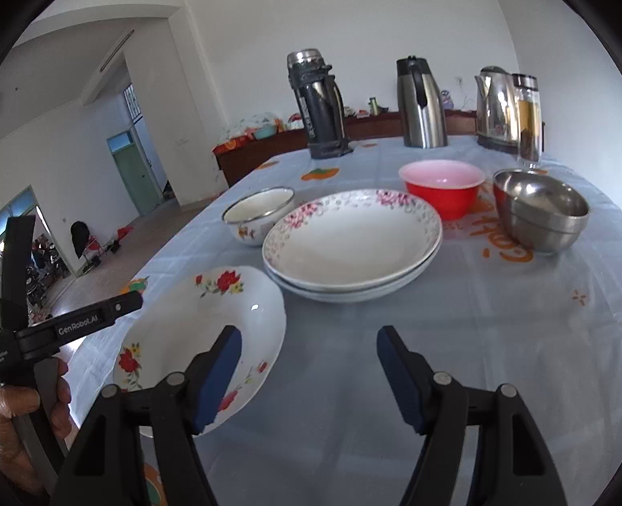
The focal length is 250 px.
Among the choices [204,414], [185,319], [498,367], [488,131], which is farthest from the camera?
[488,131]

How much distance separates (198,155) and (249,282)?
11.804ft

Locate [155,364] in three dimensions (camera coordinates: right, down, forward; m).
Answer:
(-0.145, 0.102, 0.179)

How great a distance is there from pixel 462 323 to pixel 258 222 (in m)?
0.239

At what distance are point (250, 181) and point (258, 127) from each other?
7.390 ft

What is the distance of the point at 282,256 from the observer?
0.254 metres

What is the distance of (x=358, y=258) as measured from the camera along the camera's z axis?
24.3 centimetres

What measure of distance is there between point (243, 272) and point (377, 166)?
1.285 ft

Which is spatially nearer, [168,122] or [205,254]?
[205,254]

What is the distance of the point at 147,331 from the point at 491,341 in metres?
0.303

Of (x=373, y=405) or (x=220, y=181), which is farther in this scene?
(x=220, y=181)

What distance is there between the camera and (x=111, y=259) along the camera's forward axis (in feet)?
10.720

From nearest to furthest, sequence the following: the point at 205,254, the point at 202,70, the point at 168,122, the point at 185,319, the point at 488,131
the point at 185,319 < the point at 205,254 < the point at 488,131 < the point at 202,70 < the point at 168,122

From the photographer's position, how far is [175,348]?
0.196m

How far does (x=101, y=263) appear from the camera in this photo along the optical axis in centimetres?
331.4

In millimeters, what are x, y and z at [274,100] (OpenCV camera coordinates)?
(-420, -1786, 2455)

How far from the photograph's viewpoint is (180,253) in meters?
0.385

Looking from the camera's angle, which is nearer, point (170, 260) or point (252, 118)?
point (170, 260)

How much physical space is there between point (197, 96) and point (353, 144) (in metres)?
2.976

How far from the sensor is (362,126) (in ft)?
6.694

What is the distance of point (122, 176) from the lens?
4.247 meters

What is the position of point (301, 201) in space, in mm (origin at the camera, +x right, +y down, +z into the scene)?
(-16, -89, 418)

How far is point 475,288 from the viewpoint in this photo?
0.174 m
